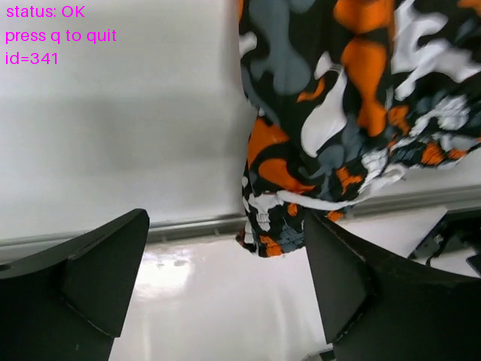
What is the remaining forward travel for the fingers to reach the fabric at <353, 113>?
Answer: approximately 5.7 cm
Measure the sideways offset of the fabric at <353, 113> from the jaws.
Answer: 7.3 cm to the right
